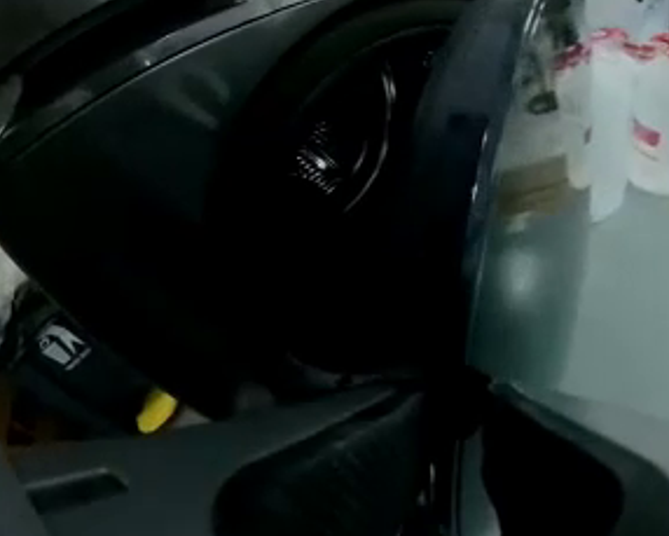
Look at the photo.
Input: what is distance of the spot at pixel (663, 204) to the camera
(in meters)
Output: 0.743 m.
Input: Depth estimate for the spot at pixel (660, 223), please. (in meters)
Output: Roughly 0.700 m.
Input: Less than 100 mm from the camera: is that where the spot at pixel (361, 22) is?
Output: nope
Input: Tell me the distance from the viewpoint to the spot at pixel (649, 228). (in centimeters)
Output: Somewhere near 70.9 cm.
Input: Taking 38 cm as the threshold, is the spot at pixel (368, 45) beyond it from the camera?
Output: nope
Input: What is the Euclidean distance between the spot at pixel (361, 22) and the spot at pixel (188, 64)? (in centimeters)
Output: 11.6 cm or so.
